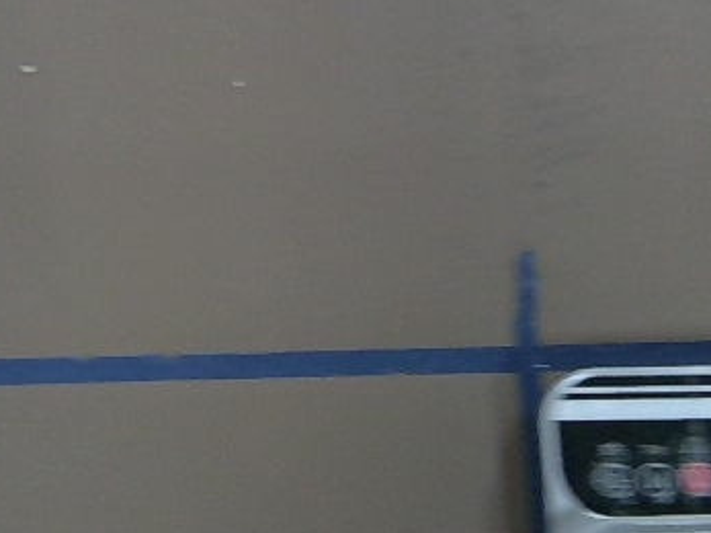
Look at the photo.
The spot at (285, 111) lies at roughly 36.0 centimetres from the camera.
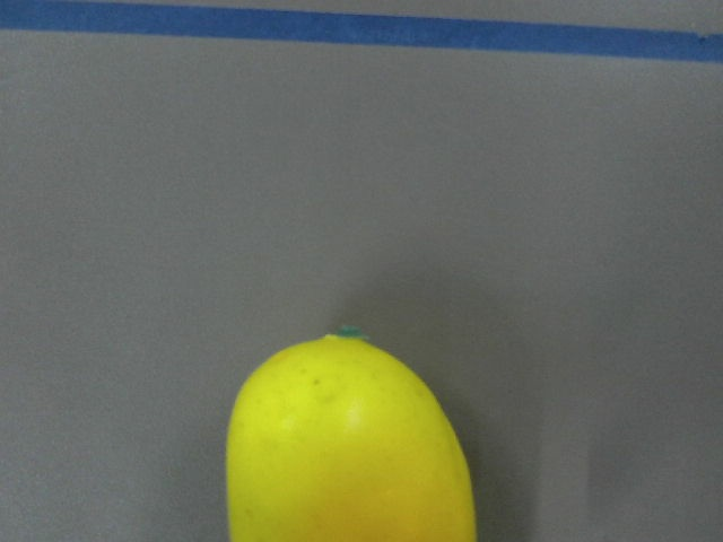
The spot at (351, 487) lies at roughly 12.4 centimetres from the camera.
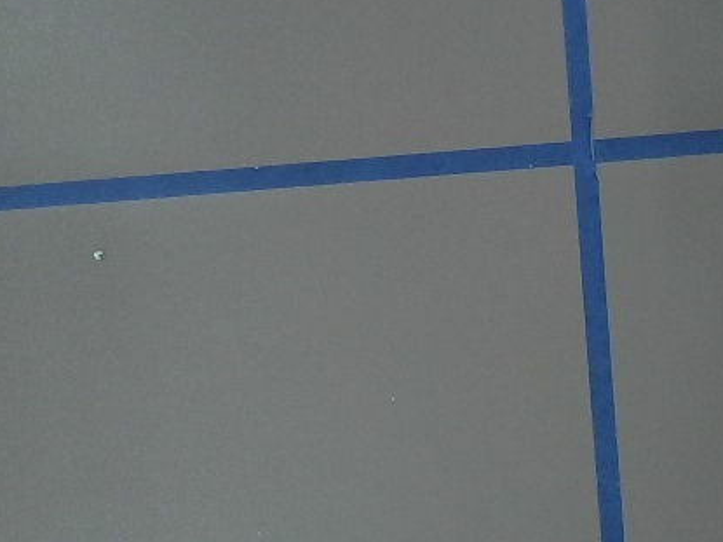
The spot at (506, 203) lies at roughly 34.0 centimetres from the camera.
